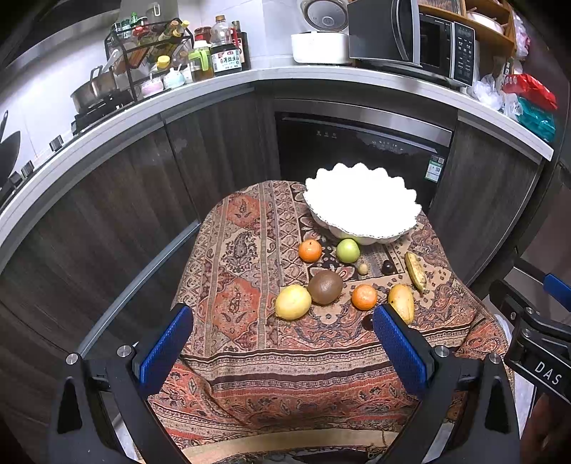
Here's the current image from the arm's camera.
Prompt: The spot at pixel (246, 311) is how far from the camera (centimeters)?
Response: 38.0 centimeters

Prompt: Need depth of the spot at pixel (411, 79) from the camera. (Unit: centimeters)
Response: 36.2 centimeters

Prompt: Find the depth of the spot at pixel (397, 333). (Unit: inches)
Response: 3.2 inches

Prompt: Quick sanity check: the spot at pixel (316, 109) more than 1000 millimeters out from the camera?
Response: no

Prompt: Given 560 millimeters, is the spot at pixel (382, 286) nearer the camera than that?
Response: yes

